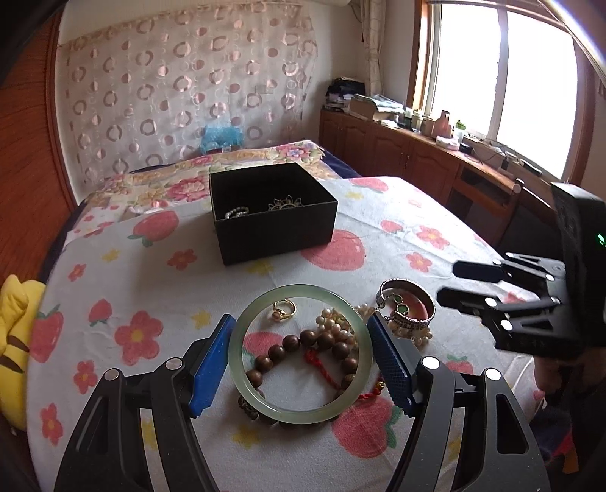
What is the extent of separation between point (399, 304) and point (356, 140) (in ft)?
6.056

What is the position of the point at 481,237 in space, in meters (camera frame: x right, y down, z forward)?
(1.304, -0.149, 1.326)

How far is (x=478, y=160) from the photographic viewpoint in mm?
1072

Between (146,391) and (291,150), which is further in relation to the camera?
(291,150)

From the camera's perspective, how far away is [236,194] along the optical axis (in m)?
0.307

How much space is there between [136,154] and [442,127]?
2388 millimetres

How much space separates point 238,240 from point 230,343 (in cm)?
13.4

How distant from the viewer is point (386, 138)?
4.696 ft

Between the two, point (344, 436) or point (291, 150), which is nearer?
point (344, 436)

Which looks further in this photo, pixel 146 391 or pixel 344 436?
pixel 344 436

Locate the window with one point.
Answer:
(503, 76)

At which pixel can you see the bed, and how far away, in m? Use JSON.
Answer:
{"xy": [151, 287], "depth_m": 0.207}

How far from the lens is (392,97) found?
5.305 feet

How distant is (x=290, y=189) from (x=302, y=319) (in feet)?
0.665

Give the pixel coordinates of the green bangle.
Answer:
[299,354]

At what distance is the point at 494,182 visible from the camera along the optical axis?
2.762ft

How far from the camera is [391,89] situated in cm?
158.8

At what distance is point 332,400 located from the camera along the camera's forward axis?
0.145 metres

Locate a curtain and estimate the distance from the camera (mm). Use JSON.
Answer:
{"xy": [181, 87], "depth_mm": 1322}

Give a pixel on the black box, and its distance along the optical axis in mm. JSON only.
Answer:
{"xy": [273, 211], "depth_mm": 215}

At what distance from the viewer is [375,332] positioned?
0.340 feet

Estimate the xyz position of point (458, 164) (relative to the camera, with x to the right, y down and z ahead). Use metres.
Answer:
(0.866, -0.516, 1.011)
